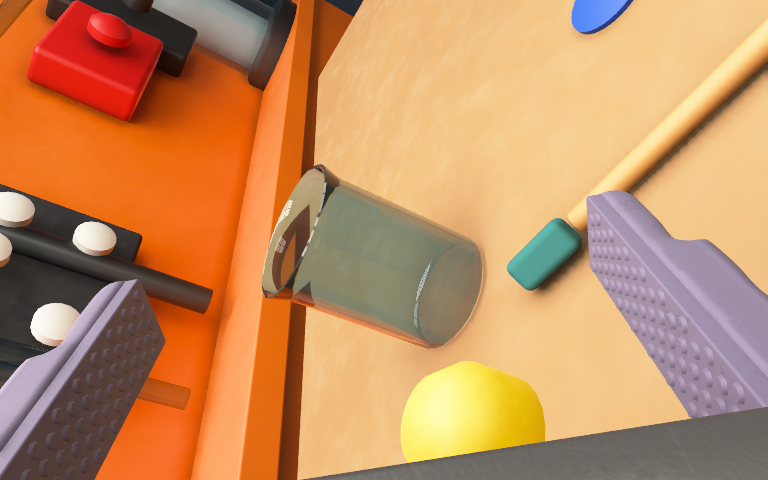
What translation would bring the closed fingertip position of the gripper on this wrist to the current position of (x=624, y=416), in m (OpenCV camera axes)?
(0.129, 0.083, 0.161)

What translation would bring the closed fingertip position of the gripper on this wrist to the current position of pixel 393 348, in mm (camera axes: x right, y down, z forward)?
(14, 92, 406)

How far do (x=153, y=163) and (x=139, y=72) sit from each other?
0.243 m

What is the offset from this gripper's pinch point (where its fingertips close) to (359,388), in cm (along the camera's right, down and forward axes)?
(-1.9, 13.6, 43.7)

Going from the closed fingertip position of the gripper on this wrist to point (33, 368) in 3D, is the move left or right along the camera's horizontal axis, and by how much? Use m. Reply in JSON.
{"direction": "left", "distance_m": 0.065}

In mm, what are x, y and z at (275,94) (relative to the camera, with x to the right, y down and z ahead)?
(-311, -417, 1738)

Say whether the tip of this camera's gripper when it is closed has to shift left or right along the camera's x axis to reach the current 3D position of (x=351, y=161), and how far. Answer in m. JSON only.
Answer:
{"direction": "left", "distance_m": 0.042}

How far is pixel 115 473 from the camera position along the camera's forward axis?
0.949 meters

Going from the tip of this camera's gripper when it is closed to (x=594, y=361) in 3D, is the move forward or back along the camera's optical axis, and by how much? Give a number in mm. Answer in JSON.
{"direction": "forward", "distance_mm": 192}

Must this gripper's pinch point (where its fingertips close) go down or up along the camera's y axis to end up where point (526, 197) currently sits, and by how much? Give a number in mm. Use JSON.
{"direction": "up", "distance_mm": 41}

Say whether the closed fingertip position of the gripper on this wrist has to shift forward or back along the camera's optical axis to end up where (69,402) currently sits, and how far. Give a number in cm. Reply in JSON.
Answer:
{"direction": "back", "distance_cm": 3.7}

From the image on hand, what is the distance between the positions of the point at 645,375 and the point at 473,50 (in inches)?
17.11

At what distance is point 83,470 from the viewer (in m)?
0.115

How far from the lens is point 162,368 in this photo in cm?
111.4

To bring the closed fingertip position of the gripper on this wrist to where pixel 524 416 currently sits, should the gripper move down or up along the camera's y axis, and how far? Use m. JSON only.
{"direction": "down", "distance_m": 0.036}

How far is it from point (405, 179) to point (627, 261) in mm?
563

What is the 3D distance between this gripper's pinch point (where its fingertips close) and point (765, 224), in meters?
0.227

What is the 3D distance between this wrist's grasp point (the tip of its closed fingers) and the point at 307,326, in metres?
0.647

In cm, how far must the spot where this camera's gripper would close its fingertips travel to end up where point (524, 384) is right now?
5.3

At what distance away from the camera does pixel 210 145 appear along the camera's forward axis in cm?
163.8
